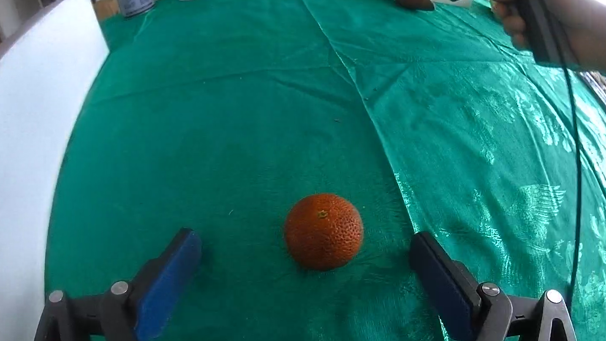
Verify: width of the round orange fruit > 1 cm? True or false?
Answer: True
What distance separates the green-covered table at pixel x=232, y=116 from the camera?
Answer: ~16.2 cm
